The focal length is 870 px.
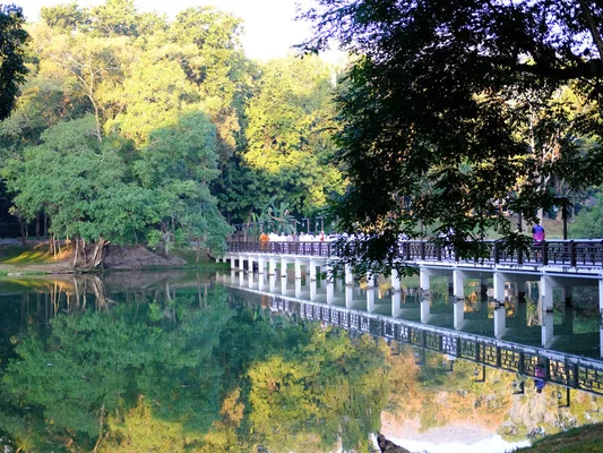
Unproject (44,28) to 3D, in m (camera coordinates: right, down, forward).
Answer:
(-14.18, -10.90, 47.94)

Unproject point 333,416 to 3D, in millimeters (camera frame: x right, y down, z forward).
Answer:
(466, 2790, 12825)

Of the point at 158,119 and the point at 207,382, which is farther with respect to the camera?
the point at 158,119

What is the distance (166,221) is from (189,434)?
35.2 metres

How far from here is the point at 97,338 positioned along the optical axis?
2227 centimetres

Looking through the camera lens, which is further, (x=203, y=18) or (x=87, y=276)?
(x=203, y=18)

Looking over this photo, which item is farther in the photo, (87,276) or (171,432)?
(87,276)

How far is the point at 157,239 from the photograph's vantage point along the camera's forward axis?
44.3 meters

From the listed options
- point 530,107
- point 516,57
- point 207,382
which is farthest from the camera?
point 207,382

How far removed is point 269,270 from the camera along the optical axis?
4580 cm

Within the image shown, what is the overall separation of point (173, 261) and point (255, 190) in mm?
7109

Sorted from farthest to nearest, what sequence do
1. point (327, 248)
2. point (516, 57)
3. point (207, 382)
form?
point (327, 248)
point (207, 382)
point (516, 57)

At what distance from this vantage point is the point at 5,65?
618 inches

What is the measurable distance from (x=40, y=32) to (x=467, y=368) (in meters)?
38.7

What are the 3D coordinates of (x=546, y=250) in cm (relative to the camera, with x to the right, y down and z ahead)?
(642, 64, 2284)

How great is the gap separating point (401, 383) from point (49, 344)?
9685 millimetres

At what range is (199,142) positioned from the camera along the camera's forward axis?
45.7 m

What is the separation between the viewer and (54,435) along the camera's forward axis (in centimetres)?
1221

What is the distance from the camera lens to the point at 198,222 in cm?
4533

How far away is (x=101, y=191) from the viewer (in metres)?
43.6

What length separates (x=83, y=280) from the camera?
41975 millimetres

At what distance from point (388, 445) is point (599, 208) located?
25778 mm

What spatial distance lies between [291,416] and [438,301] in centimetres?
1636
